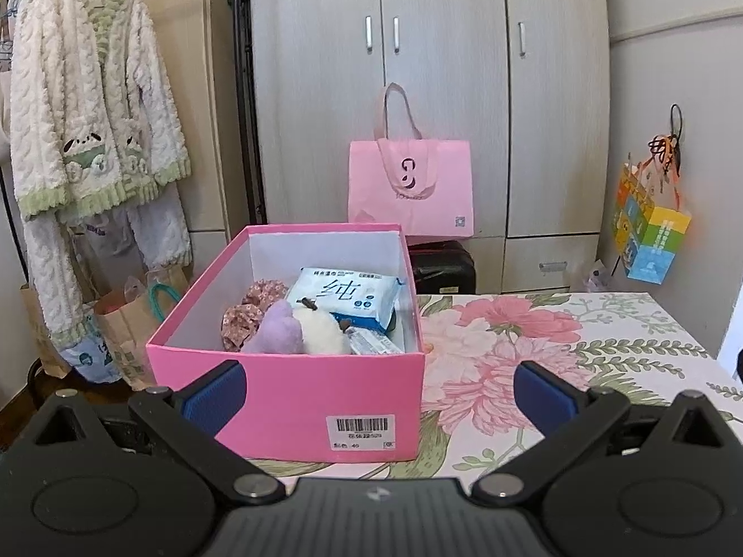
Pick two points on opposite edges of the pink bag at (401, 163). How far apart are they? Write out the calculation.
Physical size ≈ 30.8 cm
Opposite edges: (349, 163), (470, 163)
Apparent size = 470 − 349 = 121 px
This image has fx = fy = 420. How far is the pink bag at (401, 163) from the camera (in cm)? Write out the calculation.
Distance = focal length × physical size ÷ apparent size = 420 × 30.8 ÷ 121 = 106.9 cm
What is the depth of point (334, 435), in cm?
29.3
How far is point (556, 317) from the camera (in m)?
0.506
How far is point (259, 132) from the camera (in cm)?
107.1
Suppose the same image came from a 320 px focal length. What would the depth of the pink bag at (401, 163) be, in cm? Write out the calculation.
Distance = focal length × physical size ÷ apparent size = 320 × 30.8 ÷ 121 = 81.5 cm
